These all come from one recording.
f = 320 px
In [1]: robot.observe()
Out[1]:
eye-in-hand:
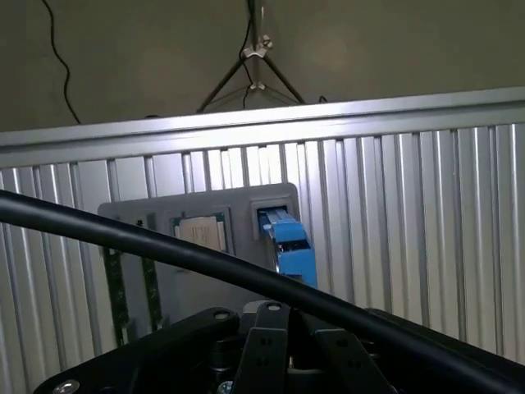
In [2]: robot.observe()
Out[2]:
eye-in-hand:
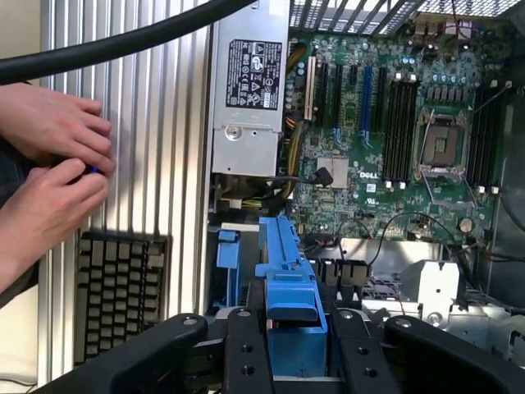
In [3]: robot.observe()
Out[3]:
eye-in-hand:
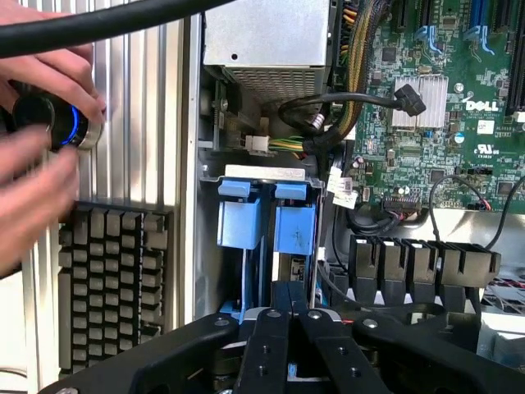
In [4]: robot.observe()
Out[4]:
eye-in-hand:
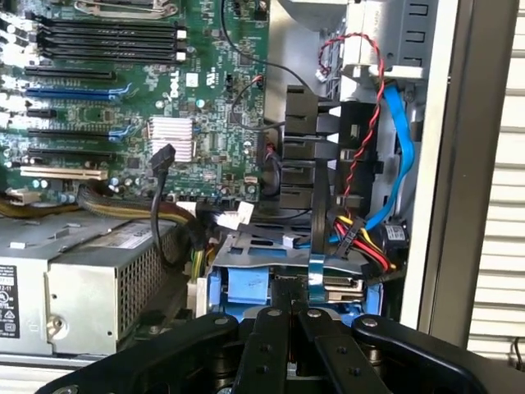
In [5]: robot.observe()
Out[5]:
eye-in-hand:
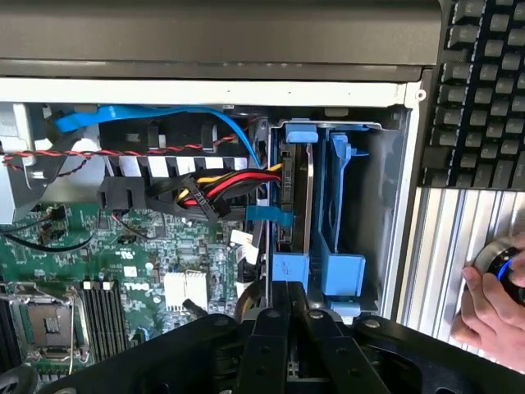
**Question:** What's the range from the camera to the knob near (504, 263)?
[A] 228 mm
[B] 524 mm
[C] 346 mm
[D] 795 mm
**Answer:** [C] 346 mm

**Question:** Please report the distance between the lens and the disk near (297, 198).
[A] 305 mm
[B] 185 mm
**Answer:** [B] 185 mm

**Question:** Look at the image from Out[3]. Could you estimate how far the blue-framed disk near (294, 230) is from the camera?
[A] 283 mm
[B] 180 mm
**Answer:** [B] 180 mm

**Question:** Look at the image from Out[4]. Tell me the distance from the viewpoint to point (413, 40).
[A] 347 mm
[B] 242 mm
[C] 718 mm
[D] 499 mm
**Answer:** [B] 242 mm

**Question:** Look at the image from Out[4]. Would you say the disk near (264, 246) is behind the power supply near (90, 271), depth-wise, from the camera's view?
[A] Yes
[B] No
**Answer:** [A] Yes

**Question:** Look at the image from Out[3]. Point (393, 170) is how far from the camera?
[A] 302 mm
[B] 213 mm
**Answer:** [A] 302 mm

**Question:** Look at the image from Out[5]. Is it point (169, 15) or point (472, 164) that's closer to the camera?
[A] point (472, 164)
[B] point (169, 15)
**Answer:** [B] point (169, 15)

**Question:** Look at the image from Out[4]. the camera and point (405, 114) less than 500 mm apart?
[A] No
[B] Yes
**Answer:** [B] Yes

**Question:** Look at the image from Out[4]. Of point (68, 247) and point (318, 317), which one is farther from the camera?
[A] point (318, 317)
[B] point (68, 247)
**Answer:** [B] point (68, 247)

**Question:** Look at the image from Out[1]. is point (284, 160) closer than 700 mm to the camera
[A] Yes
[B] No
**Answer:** [A] Yes

